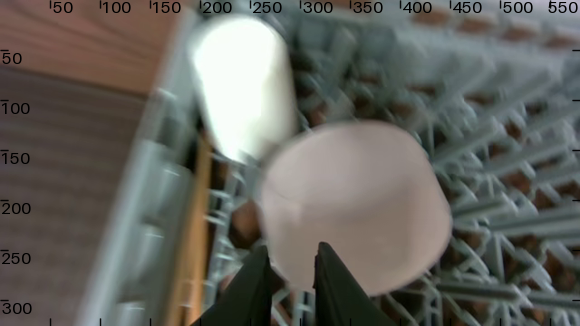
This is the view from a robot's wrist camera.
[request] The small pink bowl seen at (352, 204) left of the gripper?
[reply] no
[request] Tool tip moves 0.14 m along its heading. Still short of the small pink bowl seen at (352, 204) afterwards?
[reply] no
